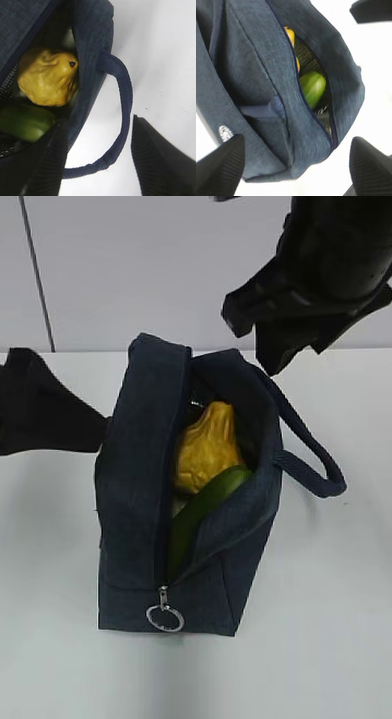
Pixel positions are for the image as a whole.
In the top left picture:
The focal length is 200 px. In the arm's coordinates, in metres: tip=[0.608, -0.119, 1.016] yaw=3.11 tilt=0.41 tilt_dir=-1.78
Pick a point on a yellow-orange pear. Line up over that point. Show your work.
Yellow-orange pear: pixel (46, 77)
Going straight down, the gripper lands at: (88, 102)
Offset right in the picture ≈ -0.047 m
Offset up in the picture ≈ 0.037 m
Picture right, in the arm's axes = (cos(yaw), sin(yaw)) = (cos(3.11), sin(3.11)) = (-1.000, 0.032)
Picture up, in the arm's axes = (-sin(yaw), cos(yaw)) = (-0.032, -1.000)
Move = offset right * picture right + offset up * picture up = -0.047 * (-1.000, 0.032) + 0.037 * (-0.032, -1.000) = (0.046, -0.039) m
Target = tip + move = (0.608, -0.119) + (0.046, -0.039) = (0.654, -0.158) m
Distance to move = sqrt(0.046^2 + (-0.039)^2) = 0.060 m
Lined up already (within 0.02 m)? 0.060 >= 0.02, so no
